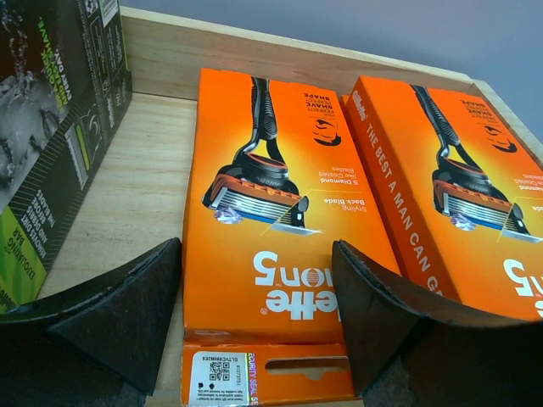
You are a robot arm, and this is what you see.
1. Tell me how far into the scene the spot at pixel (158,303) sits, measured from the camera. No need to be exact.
12 cm.
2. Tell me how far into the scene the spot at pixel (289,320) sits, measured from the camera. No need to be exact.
12 cm.
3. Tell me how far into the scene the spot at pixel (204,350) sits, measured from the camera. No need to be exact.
12 cm.
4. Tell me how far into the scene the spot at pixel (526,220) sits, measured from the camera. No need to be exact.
16 cm.
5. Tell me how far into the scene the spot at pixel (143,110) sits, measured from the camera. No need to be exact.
23 cm.
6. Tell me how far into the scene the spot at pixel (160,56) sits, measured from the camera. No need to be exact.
22 cm.
